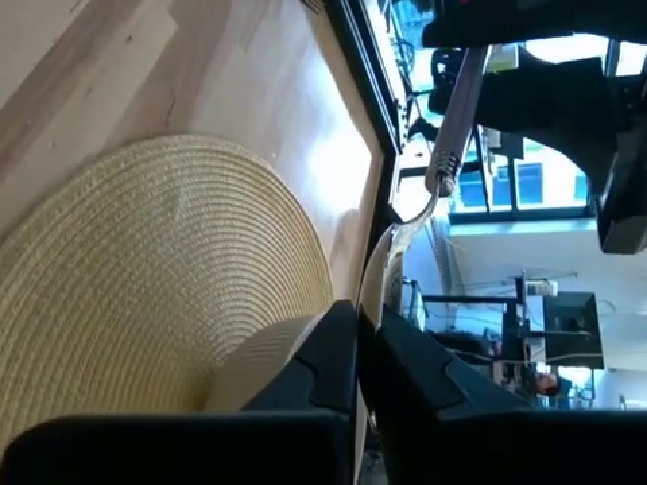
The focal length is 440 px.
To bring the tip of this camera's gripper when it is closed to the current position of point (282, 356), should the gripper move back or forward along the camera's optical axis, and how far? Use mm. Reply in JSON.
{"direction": "forward", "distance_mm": 130}

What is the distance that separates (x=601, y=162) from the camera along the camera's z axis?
0.584 feet

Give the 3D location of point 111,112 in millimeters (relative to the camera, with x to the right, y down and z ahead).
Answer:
(-111, -68, 227)

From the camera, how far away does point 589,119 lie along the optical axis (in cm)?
17.2

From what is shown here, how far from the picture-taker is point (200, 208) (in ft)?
0.939

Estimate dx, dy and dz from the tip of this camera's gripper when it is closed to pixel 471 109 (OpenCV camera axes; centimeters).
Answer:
(3.9, -6.3, 3.7)

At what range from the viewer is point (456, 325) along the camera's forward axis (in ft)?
12.775

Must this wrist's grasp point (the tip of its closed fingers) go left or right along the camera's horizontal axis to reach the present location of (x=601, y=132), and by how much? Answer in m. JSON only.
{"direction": "right", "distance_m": 0.099}

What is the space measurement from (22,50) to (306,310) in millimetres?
294

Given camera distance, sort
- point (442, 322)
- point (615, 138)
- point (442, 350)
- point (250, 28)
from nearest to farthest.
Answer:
point (442, 350) < point (615, 138) < point (250, 28) < point (442, 322)

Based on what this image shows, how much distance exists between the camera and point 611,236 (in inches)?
7.77

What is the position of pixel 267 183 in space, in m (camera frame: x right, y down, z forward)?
(-0.046, -0.048, 0.357)

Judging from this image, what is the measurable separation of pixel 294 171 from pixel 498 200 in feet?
13.303

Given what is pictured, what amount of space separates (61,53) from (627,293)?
4861mm

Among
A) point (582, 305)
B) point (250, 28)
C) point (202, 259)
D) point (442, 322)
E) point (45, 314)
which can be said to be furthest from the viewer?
point (442, 322)

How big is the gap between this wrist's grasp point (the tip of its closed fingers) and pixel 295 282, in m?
0.291

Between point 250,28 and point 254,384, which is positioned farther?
point 250,28

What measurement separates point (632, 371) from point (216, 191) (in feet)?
16.169

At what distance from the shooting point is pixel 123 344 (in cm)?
22.7

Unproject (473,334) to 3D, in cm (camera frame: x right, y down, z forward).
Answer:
(129.1, 79.5, 374.4)

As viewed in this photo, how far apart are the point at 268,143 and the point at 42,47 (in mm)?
190

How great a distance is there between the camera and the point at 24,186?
18.6 cm

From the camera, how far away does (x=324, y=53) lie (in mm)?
471

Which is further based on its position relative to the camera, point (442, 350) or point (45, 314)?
point (45, 314)

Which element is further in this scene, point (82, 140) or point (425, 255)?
point (425, 255)

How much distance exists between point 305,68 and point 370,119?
0.192 metres

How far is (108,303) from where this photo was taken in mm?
221
